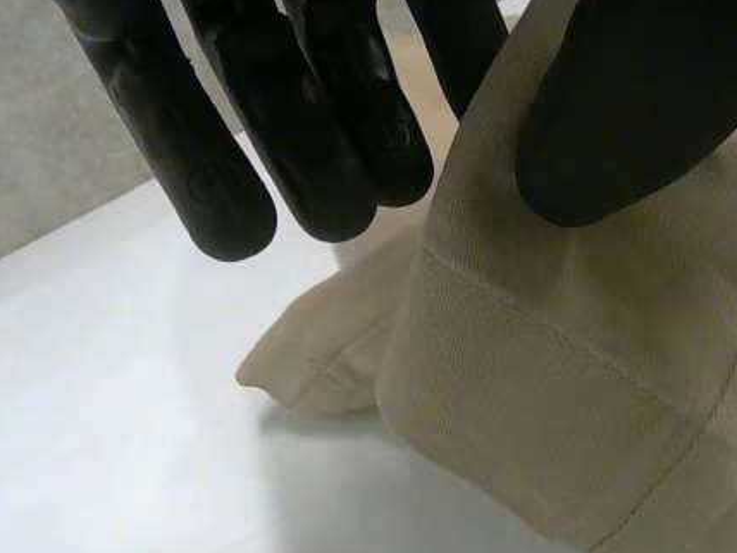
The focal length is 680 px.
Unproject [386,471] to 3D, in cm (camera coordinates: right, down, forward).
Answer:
(0.6, 6.2, 21.8)

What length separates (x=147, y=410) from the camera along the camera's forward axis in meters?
0.32

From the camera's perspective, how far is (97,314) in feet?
1.46

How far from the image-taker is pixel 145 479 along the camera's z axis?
0.27m

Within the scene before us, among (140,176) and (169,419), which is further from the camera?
(140,176)

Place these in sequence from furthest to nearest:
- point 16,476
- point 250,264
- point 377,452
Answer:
point 250,264 → point 16,476 → point 377,452

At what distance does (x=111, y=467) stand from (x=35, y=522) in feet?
0.11

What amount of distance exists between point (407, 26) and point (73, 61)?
1.084 ft

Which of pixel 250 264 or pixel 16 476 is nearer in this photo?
pixel 16 476

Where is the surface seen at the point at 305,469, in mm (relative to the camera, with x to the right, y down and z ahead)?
(-21, 66, 235)

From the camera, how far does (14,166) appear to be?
67.2cm

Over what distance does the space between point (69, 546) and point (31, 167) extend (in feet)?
1.68

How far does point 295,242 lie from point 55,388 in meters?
0.15

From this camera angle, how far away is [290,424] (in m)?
0.26

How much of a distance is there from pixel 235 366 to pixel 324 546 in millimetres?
126

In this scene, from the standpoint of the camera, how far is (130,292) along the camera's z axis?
454 millimetres

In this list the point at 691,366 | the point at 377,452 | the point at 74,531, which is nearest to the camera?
the point at 691,366

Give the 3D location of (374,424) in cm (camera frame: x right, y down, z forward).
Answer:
(0.2, 5.1, 23.8)

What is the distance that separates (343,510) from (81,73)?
1.894ft

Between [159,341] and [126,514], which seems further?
[159,341]

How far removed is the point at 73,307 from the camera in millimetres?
479

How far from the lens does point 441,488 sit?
0.661ft

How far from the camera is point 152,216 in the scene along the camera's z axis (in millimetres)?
584
